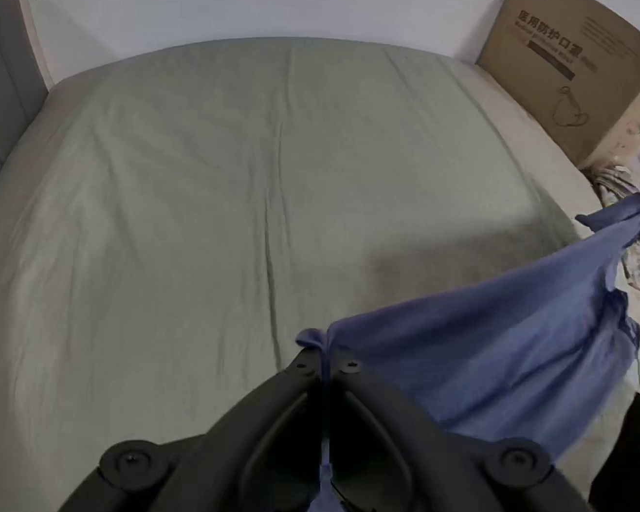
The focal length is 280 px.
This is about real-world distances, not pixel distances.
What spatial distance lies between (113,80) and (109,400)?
665mm

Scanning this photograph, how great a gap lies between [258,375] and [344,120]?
0.399m

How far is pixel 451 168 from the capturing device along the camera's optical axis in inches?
16.18

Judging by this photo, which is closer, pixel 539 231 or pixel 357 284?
pixel 357 284

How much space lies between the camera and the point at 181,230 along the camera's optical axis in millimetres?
289

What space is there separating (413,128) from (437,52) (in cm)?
64.3

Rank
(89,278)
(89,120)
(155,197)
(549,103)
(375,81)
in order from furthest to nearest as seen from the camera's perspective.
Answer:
(549,103), (375,81), (89,120), (155,197), (89,278)

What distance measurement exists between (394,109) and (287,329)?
0.448 meters

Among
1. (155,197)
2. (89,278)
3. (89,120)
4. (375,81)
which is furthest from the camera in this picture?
(375,81)

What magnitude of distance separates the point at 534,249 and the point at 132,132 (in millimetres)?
684

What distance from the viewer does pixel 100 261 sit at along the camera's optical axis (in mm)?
254

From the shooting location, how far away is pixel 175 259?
0.272 m

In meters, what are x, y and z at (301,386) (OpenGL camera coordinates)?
(-0.006, -0.042, -0.083)

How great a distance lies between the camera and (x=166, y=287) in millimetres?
256

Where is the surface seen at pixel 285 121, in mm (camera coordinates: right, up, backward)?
(-55, 214, -405)

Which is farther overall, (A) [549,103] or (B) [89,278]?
(A) [549,103]

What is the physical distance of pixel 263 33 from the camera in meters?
0.597

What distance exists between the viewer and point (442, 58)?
0.732 metres

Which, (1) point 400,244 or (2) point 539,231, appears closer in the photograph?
(1) point 400,244

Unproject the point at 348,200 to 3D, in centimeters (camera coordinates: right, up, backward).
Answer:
(3.6, 7.0, -34.2)

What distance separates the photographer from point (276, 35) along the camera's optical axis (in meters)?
0.611

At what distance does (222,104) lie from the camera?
1.348 feet

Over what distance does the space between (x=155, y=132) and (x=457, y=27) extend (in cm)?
102.2
